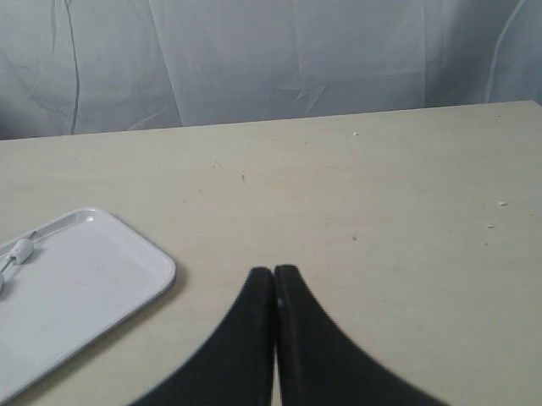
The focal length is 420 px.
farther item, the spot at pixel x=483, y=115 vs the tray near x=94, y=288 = The spot at pixel x=483, y=115
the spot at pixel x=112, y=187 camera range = 53.7 centimetres
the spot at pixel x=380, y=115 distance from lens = 66.1 centimetres
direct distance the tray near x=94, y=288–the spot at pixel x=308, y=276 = 19.5 centimetres
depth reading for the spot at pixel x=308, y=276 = 37.6 centimetres
